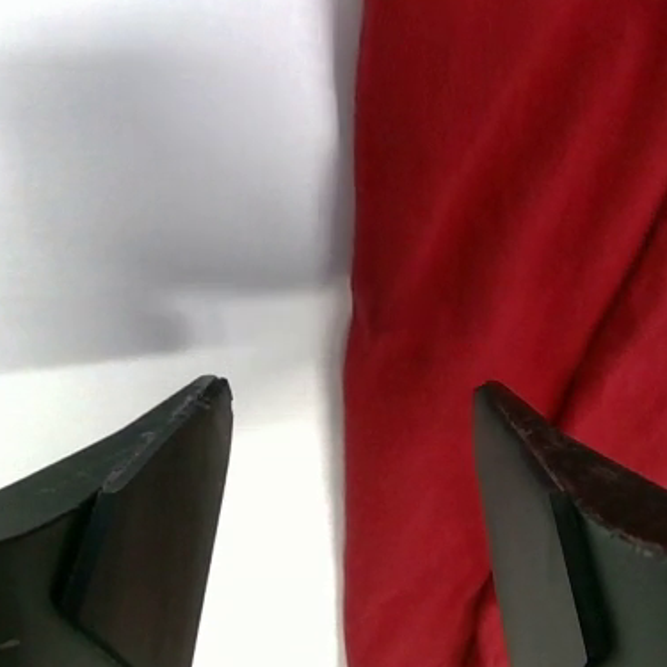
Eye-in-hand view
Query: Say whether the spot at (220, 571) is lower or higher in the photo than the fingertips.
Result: Lower.
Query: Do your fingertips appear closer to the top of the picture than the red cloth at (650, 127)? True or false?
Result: False.
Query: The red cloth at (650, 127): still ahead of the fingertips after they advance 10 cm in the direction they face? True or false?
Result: False.
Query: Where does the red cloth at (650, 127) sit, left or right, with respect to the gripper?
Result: Right.
